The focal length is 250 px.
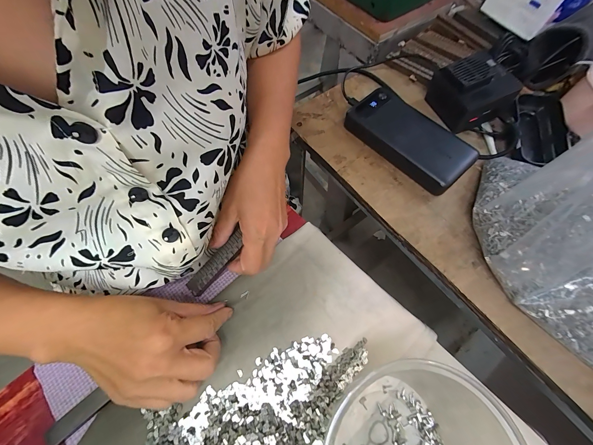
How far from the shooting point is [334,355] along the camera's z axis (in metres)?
0.25

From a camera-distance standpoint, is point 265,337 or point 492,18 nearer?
point 265,337

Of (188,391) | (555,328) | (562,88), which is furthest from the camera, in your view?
(562,88)

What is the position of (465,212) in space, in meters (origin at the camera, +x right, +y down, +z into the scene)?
(0.197, -0.012, 0.291)

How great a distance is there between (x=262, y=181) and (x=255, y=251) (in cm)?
6.7

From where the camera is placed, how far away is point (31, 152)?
5.46 inches

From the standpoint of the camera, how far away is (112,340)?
186 mm

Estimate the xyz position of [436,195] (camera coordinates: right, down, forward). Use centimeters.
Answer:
(16.6, -3.3, 29.8)

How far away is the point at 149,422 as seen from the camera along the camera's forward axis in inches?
8.94

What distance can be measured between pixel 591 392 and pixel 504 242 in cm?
14.2

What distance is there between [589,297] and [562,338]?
4.3 centimetres

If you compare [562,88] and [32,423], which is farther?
[562,88]

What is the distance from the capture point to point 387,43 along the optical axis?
51.9cm

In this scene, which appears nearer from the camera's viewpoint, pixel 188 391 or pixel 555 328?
pixel 188 391

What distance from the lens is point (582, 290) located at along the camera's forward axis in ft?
0.72

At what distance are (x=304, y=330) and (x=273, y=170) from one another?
16.8 cm

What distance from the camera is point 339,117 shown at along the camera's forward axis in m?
0.35

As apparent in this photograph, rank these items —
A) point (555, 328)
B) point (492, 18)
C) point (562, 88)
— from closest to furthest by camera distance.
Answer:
point (555, 328) → point (562, 88) → point (492, 18)

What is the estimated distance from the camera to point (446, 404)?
223 millimetres

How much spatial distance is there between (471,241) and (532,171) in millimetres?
96

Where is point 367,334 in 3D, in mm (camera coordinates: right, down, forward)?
(75, 119, 265)

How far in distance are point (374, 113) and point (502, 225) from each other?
0.630 feet

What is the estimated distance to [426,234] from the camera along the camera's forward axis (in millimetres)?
279
